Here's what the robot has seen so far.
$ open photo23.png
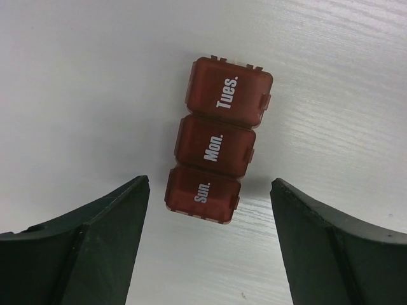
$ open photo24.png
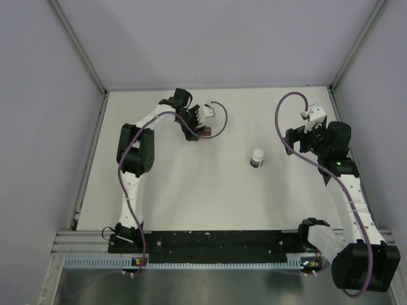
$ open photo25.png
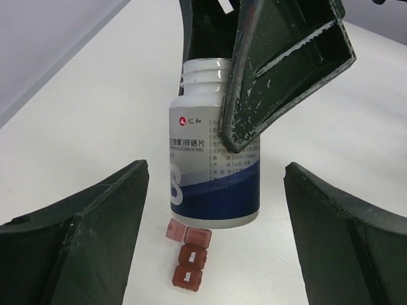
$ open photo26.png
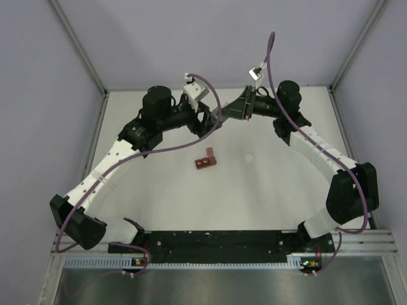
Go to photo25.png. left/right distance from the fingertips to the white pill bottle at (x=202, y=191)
5 millimetres to the left
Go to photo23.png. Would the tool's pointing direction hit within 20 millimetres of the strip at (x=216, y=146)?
No
